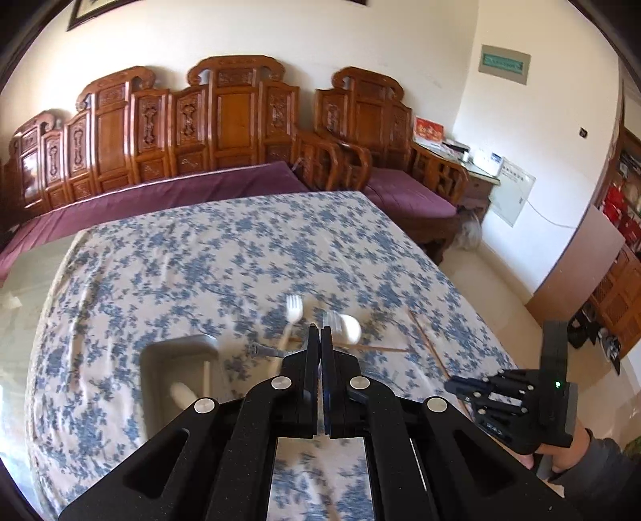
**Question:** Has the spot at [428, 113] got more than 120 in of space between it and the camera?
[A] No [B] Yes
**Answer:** [A]

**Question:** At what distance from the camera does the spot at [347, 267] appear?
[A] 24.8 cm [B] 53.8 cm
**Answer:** [B]

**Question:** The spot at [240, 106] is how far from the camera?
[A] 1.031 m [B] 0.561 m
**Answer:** [A]

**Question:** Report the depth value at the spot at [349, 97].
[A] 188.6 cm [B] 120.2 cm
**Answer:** [B]

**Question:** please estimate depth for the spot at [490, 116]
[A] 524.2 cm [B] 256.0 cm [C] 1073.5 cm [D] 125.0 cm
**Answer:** [D]

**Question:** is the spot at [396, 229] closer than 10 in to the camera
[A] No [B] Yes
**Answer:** [A]

